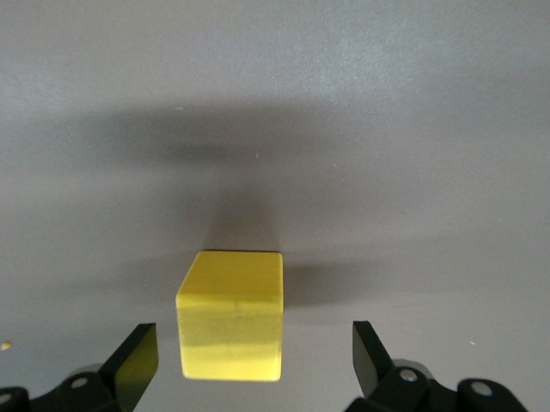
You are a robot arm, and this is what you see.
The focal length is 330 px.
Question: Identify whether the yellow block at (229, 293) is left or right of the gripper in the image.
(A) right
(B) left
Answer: B

